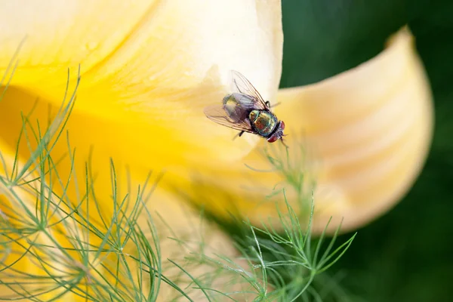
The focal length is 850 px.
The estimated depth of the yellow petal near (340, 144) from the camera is 0.116 m.
